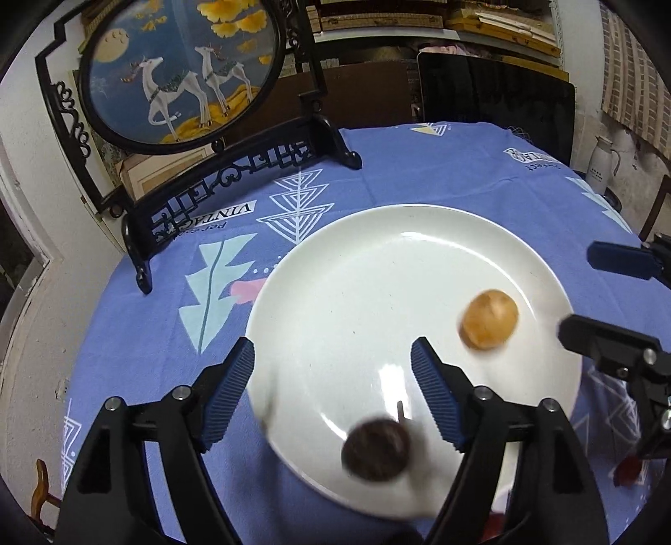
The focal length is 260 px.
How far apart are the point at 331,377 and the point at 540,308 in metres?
0.181

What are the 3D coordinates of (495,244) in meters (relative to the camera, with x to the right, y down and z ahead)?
(0.154, -0.030, 0.206)

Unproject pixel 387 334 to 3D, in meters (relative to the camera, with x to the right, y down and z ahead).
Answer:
(0.042, 0.045, 0.191)

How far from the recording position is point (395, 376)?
0.168 metres

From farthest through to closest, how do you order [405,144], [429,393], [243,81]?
[405,144], [243,81], [429,393]

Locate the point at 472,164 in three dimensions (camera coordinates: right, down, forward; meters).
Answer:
(0.228, -0.181, 0.348)

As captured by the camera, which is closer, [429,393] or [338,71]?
[429,393]

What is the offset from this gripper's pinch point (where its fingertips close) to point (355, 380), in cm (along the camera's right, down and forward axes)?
(1.7, 3.9, 4.0)

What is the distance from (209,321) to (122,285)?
0.220 m

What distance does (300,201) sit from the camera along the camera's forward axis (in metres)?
0.353

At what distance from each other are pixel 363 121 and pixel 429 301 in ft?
3.332

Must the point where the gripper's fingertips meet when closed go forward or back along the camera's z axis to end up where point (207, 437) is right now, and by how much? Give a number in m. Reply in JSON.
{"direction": "back", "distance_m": 0.070}

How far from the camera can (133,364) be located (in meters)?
0.211

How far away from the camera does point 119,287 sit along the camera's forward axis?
0.306 m

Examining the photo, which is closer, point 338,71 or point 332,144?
point 332,144

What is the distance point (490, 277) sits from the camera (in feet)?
0.660

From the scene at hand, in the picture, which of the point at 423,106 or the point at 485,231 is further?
the point at 423,106

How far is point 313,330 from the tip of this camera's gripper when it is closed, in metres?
0.072

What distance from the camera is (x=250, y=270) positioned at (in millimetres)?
273

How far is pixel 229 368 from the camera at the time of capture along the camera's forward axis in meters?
0.089

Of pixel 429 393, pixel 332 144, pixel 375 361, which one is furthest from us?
pixel 332 144

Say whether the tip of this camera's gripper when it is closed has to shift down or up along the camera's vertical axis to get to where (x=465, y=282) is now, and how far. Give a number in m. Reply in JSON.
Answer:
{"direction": "up", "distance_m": 0.029}

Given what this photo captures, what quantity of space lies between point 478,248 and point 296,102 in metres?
1.014

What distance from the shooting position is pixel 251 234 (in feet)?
1.037

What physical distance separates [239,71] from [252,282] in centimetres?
30.0

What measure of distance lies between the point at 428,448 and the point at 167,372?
0.235 m

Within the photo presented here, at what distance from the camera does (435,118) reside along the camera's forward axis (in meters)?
0.882
